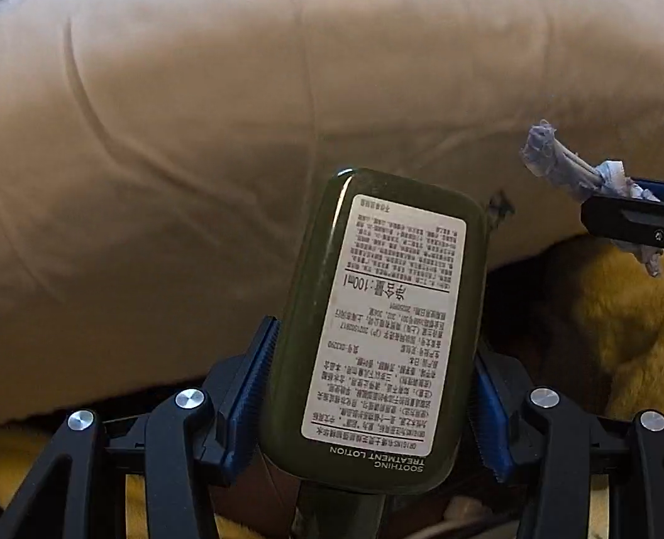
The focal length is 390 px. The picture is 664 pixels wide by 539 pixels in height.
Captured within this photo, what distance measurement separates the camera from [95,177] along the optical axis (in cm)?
12.5

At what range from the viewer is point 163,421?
0.073 meters

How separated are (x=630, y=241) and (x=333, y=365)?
12.5 centimetres

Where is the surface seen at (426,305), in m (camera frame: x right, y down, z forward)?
(0.022, 0.009, 0.089)

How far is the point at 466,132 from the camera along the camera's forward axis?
16.8cm

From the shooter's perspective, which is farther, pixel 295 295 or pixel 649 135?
pixel 649 135

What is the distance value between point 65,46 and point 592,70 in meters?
0.281

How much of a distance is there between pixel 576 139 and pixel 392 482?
0.732 feet

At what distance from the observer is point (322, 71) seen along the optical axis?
137mm

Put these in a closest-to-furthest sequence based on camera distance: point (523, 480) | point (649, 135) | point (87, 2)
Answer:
point (523, 480), point (87, 2), point (649, 135)

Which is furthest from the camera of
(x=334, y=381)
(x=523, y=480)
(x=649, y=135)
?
(x=649, y=135)

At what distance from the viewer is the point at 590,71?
0.172 meters

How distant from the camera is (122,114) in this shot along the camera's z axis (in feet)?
0.397

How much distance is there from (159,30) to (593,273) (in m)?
0.493

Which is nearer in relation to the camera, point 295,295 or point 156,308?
point 295,295

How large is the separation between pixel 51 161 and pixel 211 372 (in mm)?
104

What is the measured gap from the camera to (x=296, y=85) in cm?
13.6

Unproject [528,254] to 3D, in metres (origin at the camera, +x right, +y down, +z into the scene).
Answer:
(0.194, -0.012, 0.350)

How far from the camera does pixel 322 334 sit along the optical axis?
8.6 centimetres

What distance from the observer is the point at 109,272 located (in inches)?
5.91

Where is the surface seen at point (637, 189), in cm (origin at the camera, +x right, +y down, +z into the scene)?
(13.2, -3.2, 12.8)

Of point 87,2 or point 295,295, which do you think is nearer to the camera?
point 295,295

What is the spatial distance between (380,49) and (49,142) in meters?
0.139
